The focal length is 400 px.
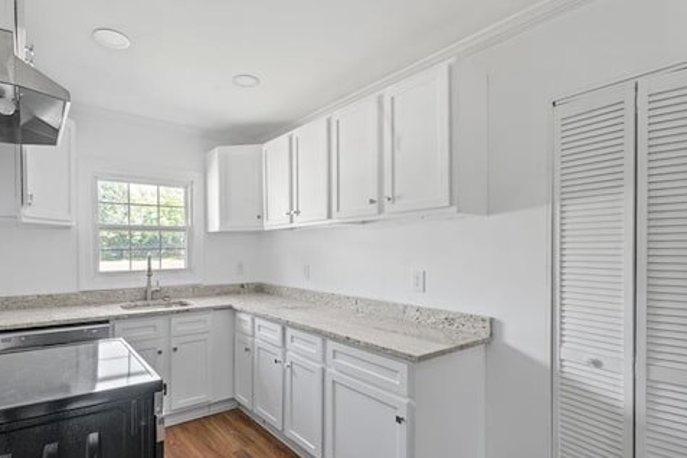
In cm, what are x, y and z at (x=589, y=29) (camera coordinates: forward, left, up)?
(190, -104, 85)

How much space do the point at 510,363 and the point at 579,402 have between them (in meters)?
0.32

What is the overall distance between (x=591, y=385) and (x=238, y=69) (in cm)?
248

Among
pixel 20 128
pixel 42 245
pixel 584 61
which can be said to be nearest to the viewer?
pixel 20 128

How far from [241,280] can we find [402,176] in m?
2.27

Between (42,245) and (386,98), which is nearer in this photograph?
(386,98)

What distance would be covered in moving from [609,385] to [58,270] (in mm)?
3477

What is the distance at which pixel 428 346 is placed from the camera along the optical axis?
1926 millimetres

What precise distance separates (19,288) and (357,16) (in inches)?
114

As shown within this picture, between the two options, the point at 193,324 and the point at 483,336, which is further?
the point at 193,324

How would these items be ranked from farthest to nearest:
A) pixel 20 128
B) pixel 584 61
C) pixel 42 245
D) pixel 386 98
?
pixel 42 245, pixel 386 98, pixel 584 61, pixel 20 128

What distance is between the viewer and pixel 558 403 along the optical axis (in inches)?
74.7

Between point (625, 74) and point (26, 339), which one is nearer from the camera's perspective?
point (625, 74)

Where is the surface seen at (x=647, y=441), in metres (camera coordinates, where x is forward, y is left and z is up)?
(1.63, -1.15, -0.82)

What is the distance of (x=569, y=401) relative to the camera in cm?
186

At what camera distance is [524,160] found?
6.79 feet

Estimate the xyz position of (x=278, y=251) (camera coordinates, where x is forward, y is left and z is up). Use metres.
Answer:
(3.75, 0.63, -0.22)

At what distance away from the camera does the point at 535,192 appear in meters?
2.03

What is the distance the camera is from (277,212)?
3.14 metres

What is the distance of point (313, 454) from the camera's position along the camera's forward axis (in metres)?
2.28

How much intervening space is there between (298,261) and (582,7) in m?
2.47

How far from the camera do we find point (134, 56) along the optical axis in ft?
7.35

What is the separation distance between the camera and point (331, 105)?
3.13 m
